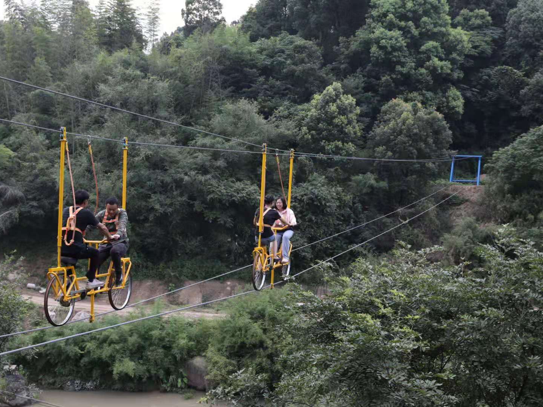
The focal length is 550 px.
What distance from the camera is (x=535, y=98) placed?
25.5 m

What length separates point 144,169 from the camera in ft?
71.1

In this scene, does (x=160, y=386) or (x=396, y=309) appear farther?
(x=160, y=386)

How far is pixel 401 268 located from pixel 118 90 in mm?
16097

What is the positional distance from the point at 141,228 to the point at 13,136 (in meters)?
7.44

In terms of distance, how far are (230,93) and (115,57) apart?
5620 mm

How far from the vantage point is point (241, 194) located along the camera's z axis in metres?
21.2

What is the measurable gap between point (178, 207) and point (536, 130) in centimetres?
1374

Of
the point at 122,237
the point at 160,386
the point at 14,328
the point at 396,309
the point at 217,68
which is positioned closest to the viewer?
the point at 122,237

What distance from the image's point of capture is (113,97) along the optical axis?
75.4 feet

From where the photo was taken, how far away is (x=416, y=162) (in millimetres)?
22990

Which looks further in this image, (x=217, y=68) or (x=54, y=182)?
(x=217, y=68)

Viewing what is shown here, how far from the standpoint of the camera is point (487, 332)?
7.62 m

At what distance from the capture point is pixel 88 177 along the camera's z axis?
21.9m

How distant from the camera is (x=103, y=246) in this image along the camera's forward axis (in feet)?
23.7

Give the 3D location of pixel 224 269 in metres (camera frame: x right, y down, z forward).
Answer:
(-1.91, 2.65, 22.01)

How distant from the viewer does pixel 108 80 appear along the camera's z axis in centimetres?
2451

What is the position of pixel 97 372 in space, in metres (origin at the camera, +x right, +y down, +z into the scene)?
(-5.42, 5.29, 16.97)

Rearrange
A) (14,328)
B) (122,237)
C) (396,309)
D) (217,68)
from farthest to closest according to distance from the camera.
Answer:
(217,68) → (14,328) → (396,309) → (122,237)

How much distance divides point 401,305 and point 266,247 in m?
2.72

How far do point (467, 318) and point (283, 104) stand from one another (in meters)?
19.0

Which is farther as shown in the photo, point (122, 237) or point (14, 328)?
point (14, 328)

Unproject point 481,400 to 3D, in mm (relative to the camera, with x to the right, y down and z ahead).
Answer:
(3114, 2920, 8199)
